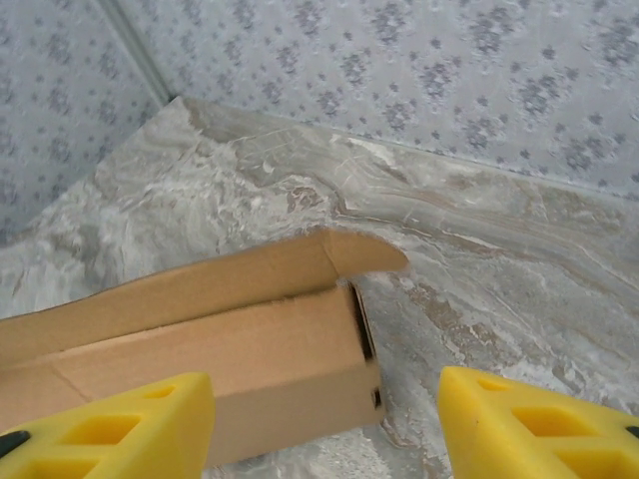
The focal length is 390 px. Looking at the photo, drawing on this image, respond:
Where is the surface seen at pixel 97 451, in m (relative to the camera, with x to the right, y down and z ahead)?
(-0.034, 0.033, 0.059)

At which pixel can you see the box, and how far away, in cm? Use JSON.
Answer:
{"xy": [251, 360], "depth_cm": 21.6}

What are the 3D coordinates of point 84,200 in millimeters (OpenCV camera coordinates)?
(-402, -68, 658)

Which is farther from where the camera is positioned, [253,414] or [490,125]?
[490,125]

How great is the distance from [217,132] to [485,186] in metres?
0.457

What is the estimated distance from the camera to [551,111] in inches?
16.49

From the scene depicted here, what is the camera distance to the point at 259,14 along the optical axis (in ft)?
1.787

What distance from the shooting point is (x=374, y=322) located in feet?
1.337

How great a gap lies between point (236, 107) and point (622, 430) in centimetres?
75.2

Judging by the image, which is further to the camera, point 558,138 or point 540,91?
point 558,138

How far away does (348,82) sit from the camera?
0.548m

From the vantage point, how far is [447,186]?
0.495 m

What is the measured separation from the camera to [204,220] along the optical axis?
0.560 metres

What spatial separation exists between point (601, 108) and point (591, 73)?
40 millimetres

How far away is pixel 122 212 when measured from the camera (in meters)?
0.615

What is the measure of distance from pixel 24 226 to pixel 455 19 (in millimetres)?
779

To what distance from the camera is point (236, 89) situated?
2.323ft

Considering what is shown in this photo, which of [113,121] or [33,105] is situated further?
[113,121]
